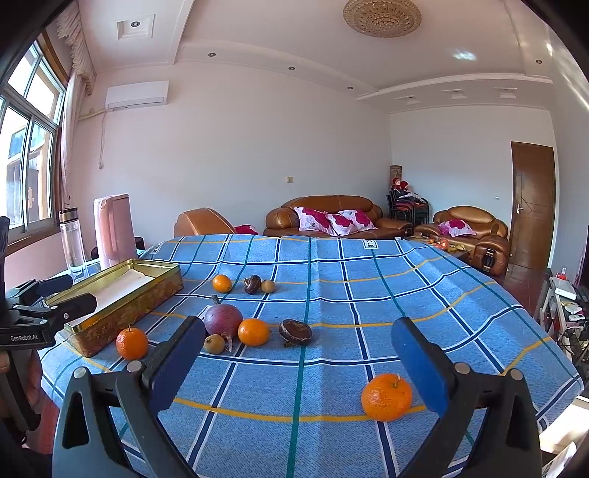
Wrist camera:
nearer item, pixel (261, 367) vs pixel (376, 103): pixel (261, 367)
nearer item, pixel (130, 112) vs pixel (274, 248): pixel (274, 248)
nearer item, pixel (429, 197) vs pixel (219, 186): pixel (219, 186)
